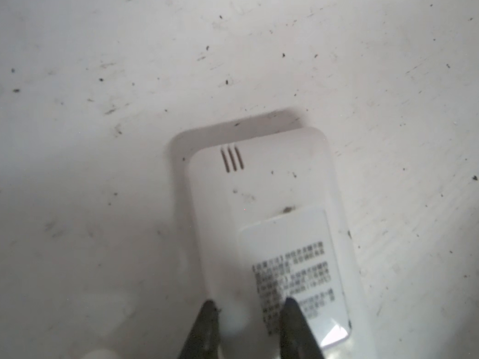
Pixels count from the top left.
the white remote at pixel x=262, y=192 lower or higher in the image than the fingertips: higher
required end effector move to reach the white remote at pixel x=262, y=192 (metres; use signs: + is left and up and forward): -0.006, 0.027, 0.022
